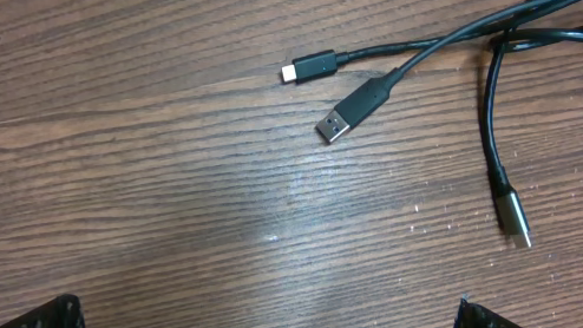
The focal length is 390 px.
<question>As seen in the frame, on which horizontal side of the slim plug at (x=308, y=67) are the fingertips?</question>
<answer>Left</answer>
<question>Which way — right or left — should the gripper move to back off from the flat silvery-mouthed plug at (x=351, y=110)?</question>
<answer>Left</answer>
